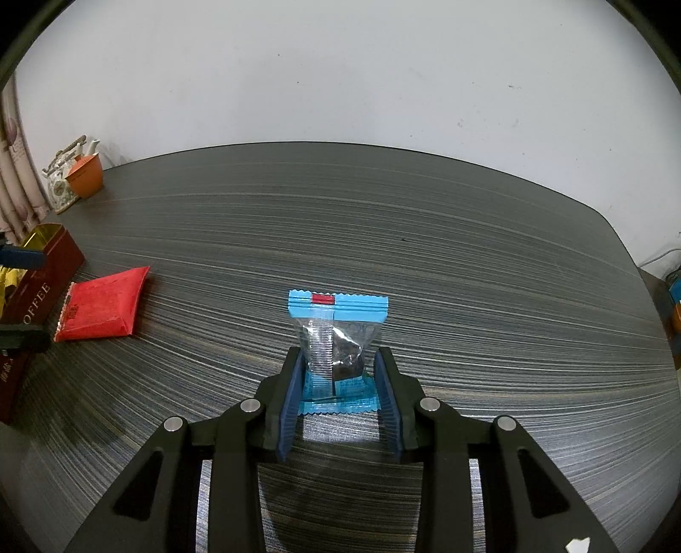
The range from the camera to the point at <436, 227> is 20.1cm.
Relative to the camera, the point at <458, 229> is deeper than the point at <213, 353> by 6.9cm.
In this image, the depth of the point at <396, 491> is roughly 8.7cm.
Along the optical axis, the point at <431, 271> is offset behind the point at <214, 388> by 5.2cm.
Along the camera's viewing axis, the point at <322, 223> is 20.2cm out.
